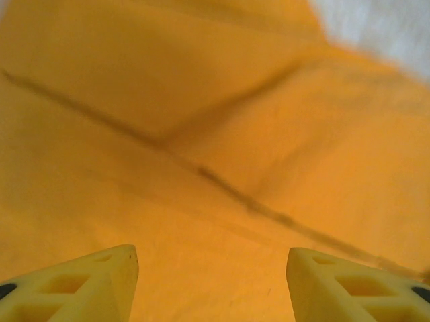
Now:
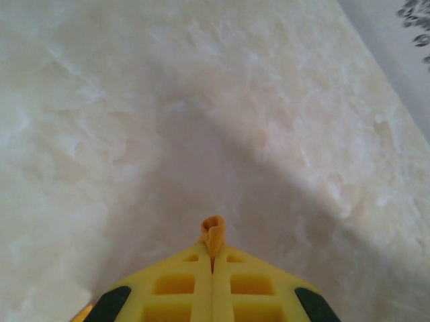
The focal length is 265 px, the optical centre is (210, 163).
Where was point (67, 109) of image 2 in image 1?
out of view
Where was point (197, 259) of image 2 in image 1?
on the gripper
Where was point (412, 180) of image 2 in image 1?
out of view
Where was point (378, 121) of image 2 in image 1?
out of view
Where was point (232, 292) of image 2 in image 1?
on the gripper
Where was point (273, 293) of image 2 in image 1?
on the gripper
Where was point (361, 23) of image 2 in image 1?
out of view
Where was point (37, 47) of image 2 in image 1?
out of view
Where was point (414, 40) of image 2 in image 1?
out of view
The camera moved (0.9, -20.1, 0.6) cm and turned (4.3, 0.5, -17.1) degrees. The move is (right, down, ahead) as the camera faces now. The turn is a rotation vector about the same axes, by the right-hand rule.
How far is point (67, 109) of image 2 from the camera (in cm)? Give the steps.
Match in image 1: out of view, so can't triangulate
Depth ≈ 16.5 cm
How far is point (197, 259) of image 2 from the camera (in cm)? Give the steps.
Match in image 1: it moves with the camera, so can't triangulate
Depth ≈ 8.1 cm
